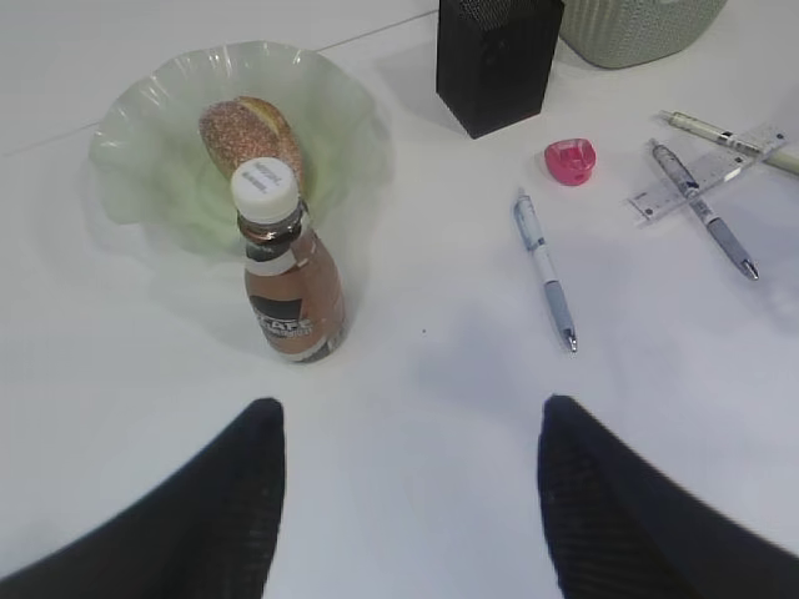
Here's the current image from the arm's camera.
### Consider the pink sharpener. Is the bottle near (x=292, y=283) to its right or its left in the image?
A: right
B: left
B

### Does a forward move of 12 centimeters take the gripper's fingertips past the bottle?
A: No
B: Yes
A

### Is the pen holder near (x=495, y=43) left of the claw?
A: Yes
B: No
B

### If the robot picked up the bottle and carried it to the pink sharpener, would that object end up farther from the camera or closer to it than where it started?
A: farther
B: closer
A

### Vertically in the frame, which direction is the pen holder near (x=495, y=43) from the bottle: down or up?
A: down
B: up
B

